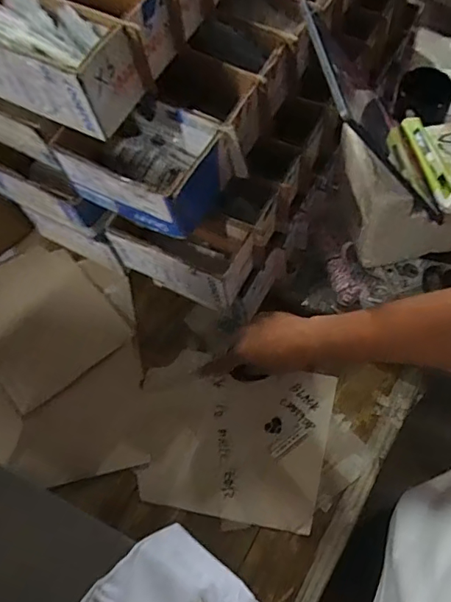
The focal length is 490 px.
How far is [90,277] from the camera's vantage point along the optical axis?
79.2 centimetres

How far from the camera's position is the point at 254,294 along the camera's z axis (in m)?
0.639

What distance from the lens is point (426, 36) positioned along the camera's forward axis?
0.897 meters

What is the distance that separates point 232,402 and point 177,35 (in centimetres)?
42.9

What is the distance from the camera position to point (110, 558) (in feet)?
1.621

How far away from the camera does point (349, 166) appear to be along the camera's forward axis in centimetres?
66.1

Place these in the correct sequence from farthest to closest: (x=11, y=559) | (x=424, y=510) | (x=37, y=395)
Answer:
(x=37, y=395), (x=11, y=559), (x=424, y=510)

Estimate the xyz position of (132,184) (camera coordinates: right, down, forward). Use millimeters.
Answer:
(-90, -114, 538)

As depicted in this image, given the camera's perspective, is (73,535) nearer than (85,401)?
Yes

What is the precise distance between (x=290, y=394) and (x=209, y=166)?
307 millimetres

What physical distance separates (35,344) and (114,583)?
39.7 centimetres

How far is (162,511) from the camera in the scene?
61.8 cm

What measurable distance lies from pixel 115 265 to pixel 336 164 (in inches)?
13.52

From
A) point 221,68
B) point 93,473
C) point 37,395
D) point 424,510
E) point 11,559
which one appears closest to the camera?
point 424,510

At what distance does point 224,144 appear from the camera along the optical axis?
1.843ft

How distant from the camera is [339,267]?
677 millimetres

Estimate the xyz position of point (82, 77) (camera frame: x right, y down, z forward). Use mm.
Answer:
(-122, -191, 486)

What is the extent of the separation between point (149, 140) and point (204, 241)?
0.415 ft

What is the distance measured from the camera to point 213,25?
61.2cm

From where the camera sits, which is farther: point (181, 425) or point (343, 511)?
point (181, 425)

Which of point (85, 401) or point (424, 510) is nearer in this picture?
point (424, 510)

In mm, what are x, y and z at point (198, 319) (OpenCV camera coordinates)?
(-40, 33, 778)

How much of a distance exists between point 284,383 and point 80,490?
302mm
